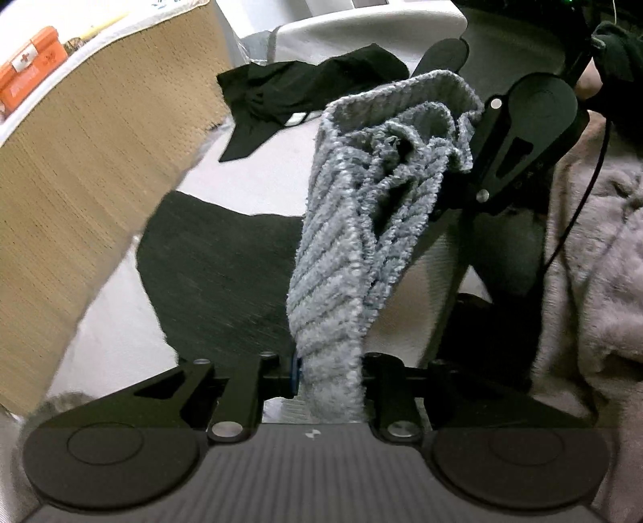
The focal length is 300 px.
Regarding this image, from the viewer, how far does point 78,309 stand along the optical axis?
512 millimetres

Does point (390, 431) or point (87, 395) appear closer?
point (390, 431)

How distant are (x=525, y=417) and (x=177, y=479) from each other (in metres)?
0.09

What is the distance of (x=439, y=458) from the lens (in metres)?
0.05

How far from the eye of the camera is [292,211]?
18.92 inches

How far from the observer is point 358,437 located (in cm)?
6.3

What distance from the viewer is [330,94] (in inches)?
22.25

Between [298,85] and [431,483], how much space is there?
69.4 centimetres

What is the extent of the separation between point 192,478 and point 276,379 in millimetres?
59

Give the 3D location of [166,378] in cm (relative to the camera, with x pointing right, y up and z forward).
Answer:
(-5.1, -3.6, 8.5)

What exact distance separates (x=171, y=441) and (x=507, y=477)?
0.242ft

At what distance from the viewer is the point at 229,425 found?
2.54 inches

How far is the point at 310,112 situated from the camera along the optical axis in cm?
59.1

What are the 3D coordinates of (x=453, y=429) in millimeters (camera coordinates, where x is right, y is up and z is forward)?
(32, -39, 59)

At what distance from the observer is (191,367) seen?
9.3 centimetres

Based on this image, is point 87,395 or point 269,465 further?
point 87,395
